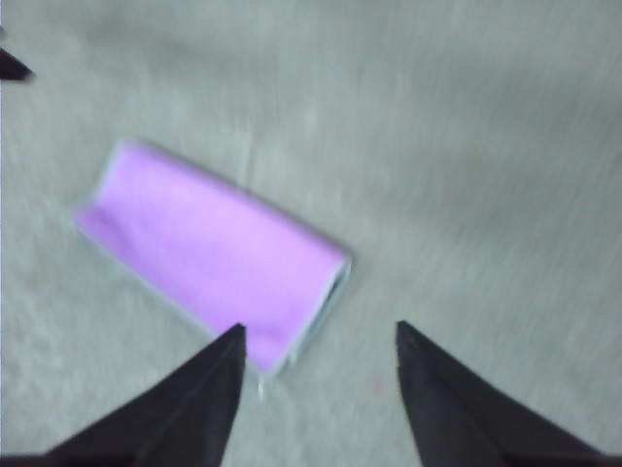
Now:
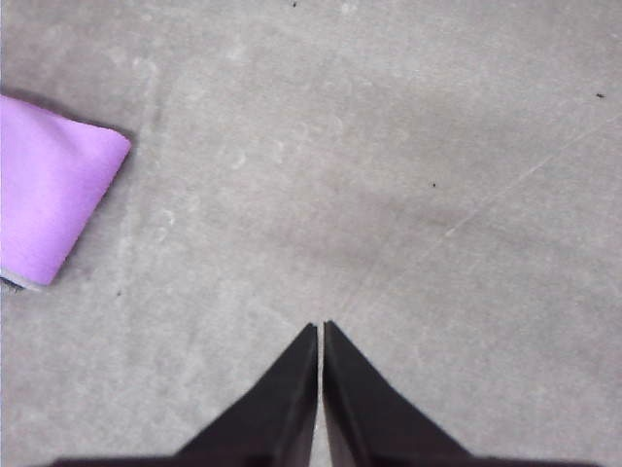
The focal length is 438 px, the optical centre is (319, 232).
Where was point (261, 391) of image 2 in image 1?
on the gripper
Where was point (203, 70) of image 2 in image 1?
[284, 129]
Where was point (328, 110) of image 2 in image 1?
[378, 165]
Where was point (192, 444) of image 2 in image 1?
on the gripper
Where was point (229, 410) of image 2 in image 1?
on the gripper
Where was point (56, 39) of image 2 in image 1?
[179, 101]
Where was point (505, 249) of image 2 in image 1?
[514, 289]
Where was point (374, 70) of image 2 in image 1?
[418, 133]
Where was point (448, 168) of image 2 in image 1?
[472, 218]
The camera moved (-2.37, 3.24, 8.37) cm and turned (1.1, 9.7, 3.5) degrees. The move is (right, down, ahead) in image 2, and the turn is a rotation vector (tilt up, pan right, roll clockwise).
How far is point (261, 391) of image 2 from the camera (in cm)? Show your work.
Match in image 1: it moves with the camera, so can't triangulate
Estimated depth ≈ 8.6 cm
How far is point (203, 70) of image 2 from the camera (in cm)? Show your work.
Match in image 1: (284, 129)
Lens distortion: small
With the camera's turn undone = (284, 129) rotated by (-1.1, -9.7, -3.5) degrees = (202, 140)
Disparity in y = 140 − 70 = 70 px
Pixels from centre = 140 − 232 = -92 px
Depth = (focal length × move down − pixels from centre × move ahead) / disparity = (438 × 3.24 − (-92) × 8.37) / 70 = (1419.12 − (-770.04)) / 70 = 2189.16 / 70 = 31.3 cm
